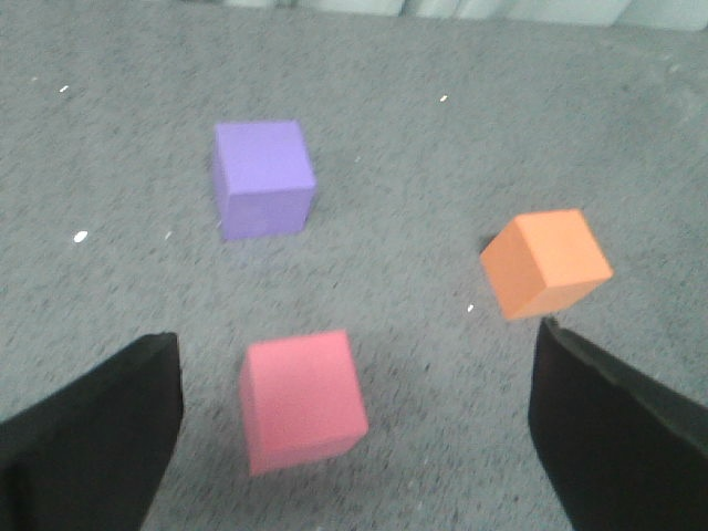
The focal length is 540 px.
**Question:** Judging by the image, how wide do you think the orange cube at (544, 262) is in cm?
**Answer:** Approximately 8.4 centimeters

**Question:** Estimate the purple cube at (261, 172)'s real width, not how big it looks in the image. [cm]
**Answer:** Approximately 7.4 centimeters

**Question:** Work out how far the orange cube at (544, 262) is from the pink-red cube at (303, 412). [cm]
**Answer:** Approximately 20.5 centimeters

